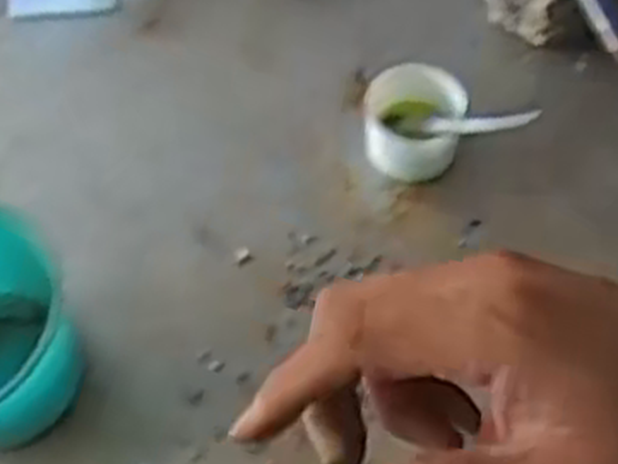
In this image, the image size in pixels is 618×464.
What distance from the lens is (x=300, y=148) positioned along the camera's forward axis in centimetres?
82.0

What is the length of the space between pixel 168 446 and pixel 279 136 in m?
0.241

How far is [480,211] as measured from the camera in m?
0.802

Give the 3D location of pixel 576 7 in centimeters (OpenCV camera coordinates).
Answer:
(19.5, -16.4, 81.1)

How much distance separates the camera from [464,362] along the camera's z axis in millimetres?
315

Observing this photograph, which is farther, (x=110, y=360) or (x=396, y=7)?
(x=396, y=7)

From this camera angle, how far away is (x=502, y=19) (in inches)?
33.46

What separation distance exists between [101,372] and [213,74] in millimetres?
243

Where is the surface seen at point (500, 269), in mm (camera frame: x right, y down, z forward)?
(55, 11, 324)

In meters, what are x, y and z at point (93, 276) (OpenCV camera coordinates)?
(-0.143, 0.030, 0.762)

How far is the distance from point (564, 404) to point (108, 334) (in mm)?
480

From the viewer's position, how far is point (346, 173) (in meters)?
0.809

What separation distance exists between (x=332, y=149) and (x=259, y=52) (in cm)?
10.3

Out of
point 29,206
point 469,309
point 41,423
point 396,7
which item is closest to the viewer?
point 469,309

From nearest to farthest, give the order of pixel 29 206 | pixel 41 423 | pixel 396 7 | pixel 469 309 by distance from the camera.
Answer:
pixel 469 309, pixel 41 423, pixel 29 206, pixel 396 7

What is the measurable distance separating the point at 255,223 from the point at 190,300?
0.235 ft

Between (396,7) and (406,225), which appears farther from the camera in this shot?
(396,7)

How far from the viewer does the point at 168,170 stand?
0.807 metres

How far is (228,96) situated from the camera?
841 mm

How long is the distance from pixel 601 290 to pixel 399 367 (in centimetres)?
6.7

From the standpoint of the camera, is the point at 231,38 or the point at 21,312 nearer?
the point at 21,312

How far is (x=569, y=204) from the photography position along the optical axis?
80.2cm

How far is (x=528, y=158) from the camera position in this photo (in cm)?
78.6
